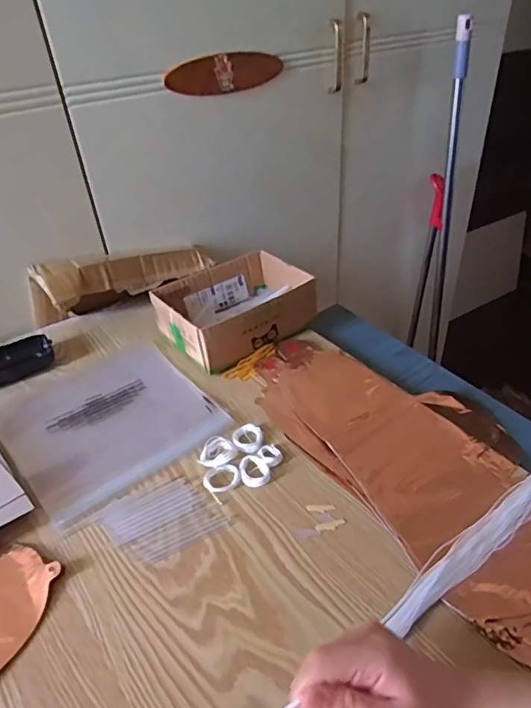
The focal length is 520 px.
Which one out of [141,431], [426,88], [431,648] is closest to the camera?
[431,648]

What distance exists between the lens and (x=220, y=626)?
414 mm

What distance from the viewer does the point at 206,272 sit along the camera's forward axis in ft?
2.417

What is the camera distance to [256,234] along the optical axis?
939 mm

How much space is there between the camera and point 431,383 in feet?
2.167

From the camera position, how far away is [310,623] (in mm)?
410

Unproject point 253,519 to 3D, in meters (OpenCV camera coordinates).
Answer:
(-0.010, 0.157, 0.491)

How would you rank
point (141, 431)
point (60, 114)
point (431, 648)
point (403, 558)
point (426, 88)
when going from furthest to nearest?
point (426, 88) → point (60, 114) → point (141, 431) → point (403, 558) → point (431, 648)

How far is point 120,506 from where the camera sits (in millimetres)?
514

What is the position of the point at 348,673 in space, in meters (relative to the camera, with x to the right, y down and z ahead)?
(0.046, 0.178, 0.281)

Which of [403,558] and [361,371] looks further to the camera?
[361,371]

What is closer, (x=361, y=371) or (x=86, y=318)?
(x=361, y=371)

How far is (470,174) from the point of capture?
1.284 meters

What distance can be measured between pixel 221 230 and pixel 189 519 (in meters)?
0.543

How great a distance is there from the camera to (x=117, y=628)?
42.0cm

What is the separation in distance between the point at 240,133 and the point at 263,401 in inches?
18.24

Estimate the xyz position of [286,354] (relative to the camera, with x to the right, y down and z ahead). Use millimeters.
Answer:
(28, 1, 668)

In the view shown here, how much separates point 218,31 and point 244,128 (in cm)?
19.3

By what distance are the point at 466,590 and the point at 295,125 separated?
748mm

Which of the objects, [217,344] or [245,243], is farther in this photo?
[245,243]

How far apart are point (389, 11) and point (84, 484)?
3.638 feet

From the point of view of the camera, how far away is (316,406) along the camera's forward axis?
1.928 feet

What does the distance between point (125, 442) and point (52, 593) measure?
0.170 m
